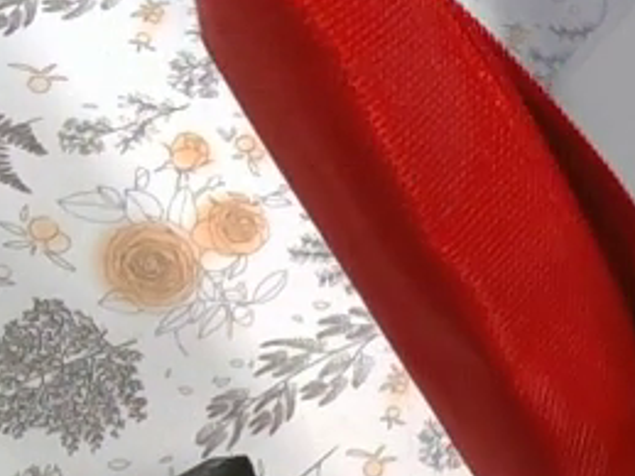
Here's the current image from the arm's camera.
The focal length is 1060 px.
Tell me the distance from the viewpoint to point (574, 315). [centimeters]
The range from the camera to point (574, 315) is 15 centimeters.
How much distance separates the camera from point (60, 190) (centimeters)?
Point (60, 190) sits 47 centimeters from the camera.
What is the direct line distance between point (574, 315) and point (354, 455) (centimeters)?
distance from point (574, 315) to point (354, 455) is roughly 32 centimeters
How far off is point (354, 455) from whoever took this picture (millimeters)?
The distance from the camera to point (354, 455) is 459 millimeters.
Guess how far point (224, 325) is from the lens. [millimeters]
Looking through the camera, point (224, 325) is about 468 millimeters away.
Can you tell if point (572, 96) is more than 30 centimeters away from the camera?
Yep.
